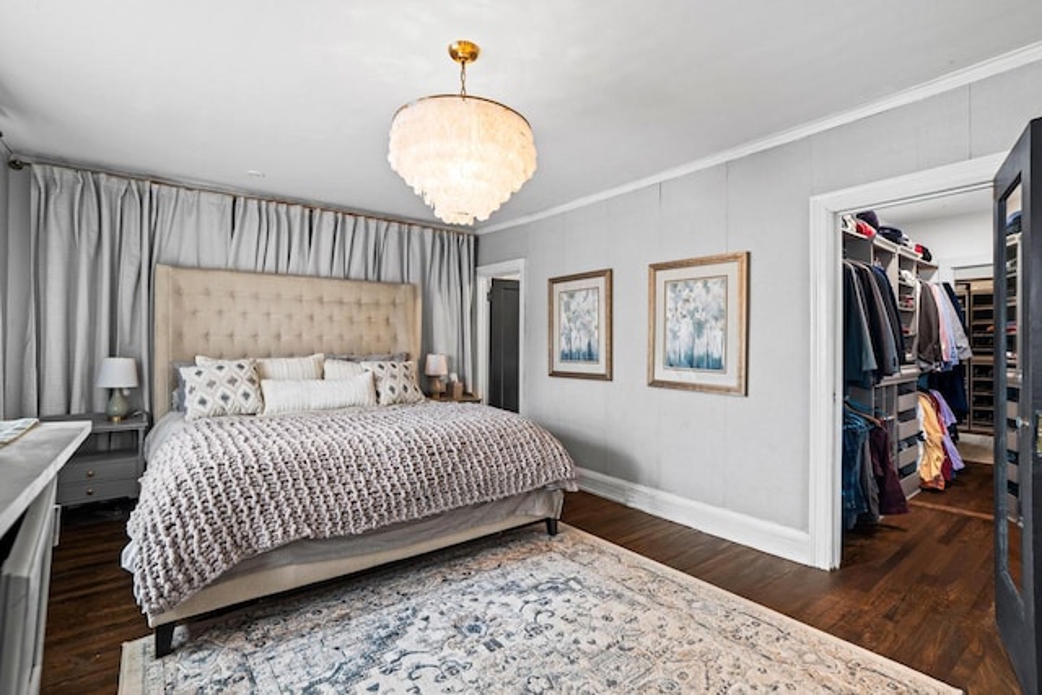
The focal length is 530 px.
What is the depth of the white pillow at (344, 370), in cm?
409.0
